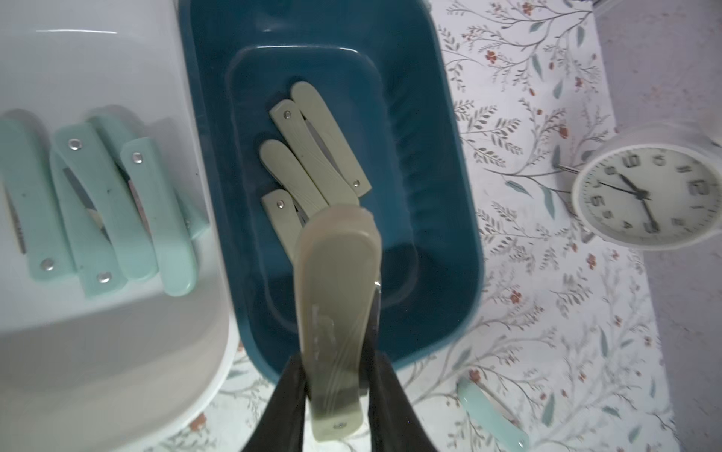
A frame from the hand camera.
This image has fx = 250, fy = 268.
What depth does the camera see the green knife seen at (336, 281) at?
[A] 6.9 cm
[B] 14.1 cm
A
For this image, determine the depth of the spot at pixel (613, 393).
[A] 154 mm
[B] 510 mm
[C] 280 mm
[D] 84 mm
C
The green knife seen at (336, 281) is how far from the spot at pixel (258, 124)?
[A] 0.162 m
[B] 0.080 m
A
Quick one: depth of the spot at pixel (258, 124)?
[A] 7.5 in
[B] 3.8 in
A
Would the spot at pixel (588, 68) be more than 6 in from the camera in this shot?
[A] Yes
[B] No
A
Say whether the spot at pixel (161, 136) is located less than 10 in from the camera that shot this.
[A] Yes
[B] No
A
